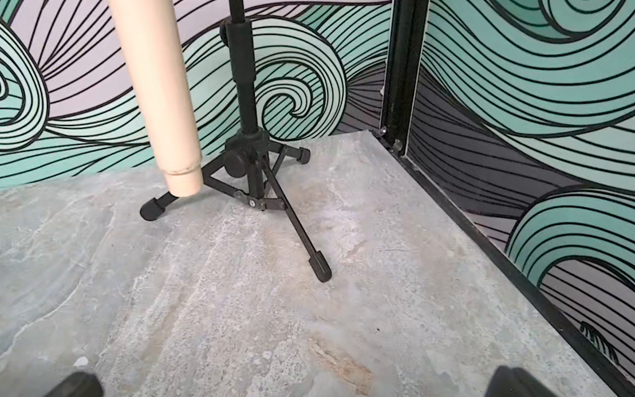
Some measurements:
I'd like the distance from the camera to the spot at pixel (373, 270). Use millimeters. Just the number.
346

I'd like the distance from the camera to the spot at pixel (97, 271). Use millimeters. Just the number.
332

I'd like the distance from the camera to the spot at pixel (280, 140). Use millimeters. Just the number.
537

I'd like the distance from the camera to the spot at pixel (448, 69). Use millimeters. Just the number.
459

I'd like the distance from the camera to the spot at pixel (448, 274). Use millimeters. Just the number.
346

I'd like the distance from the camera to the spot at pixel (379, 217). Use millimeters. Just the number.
411

